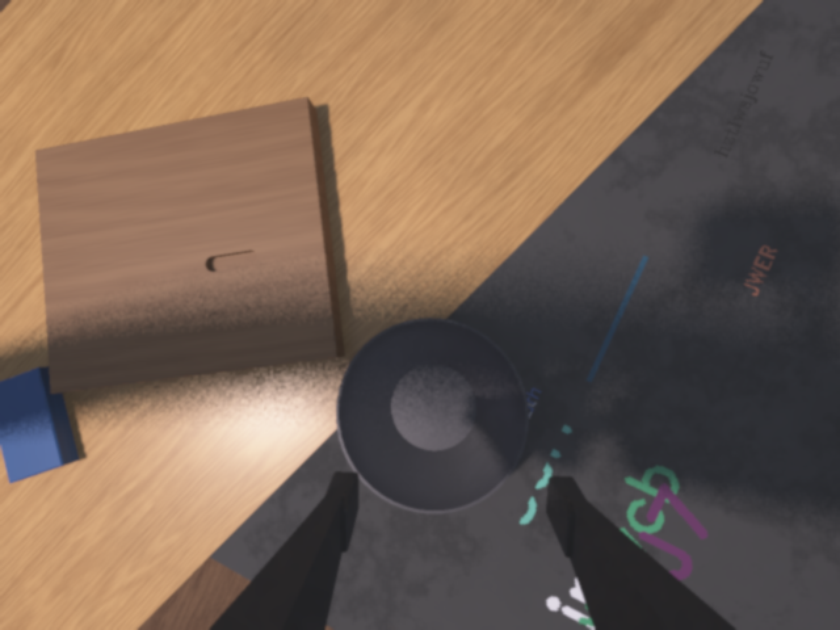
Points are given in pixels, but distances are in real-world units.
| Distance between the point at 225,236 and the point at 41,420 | 6.2 inches |
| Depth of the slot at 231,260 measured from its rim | 0.2 inches |
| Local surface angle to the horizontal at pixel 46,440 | 0 deg |
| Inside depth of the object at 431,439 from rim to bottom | 0.9 inches |
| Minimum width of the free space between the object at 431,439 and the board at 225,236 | 0.6 inches |
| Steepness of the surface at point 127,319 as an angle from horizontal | 0 deg |
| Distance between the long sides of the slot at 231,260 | 0.4 inches |
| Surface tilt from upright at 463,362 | 50 deg |
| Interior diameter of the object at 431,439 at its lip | 3.7 inches |
